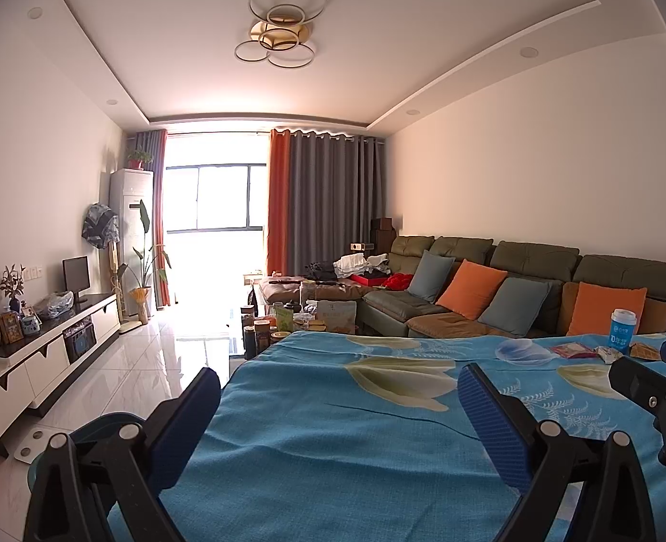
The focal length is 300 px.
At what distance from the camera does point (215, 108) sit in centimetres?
300.5

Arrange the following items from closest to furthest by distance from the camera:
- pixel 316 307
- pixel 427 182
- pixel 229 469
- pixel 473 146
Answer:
1. pixel 229 469
2. pixel 316 307
3. pixel 473 146
4. pixel 427 182

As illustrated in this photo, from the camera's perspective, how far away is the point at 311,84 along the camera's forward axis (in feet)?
8.261

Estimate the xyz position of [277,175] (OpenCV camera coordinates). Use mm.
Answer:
(-776, -1342, 3946)

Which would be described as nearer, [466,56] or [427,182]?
[466,56]

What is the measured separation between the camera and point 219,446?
219 millimetres

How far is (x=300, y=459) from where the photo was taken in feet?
0.710

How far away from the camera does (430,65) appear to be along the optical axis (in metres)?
1.929

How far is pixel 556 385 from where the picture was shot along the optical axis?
11.97 inches

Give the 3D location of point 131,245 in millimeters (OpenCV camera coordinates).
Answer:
(-2420, -328, 2931)

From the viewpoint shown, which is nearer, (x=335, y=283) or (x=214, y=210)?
(x=335, y=283)

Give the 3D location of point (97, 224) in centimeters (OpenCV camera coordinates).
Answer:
(-255.1, -53.9, 242.2)

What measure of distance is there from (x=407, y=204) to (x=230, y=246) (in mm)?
2570

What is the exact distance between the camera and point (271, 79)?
2364 mm

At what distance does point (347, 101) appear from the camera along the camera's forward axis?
2.997m

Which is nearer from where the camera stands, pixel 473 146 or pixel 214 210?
pixel 473 146

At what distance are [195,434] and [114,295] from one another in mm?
3229

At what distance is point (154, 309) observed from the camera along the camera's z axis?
10.775 feet

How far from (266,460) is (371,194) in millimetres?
4500

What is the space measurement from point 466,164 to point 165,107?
3.396 m

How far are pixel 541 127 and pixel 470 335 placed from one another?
1708mm

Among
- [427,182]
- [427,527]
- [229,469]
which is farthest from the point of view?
[427,182]

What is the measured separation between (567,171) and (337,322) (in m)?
1.910
